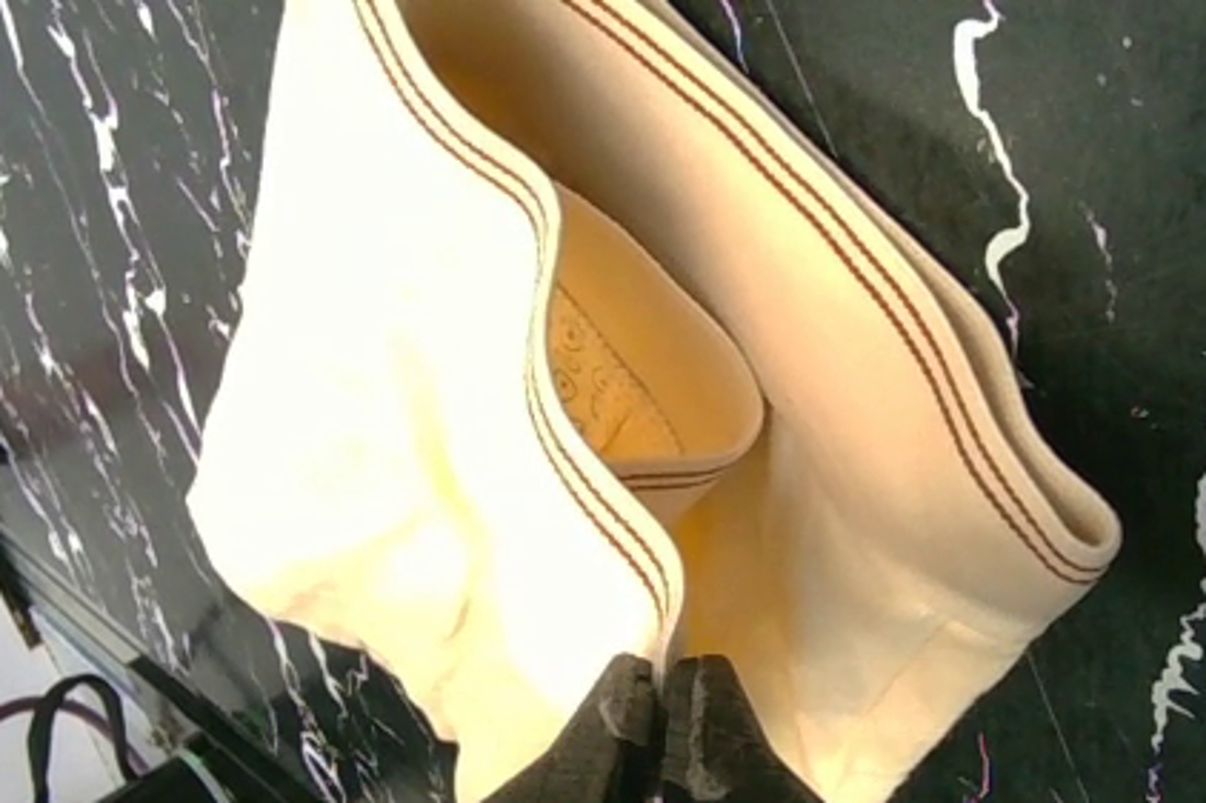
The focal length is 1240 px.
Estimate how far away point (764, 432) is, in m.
0.186
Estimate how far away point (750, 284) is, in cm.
17.3
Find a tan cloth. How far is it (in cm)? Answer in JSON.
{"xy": [504, 492], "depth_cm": 21.6}
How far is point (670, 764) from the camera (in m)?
0.105
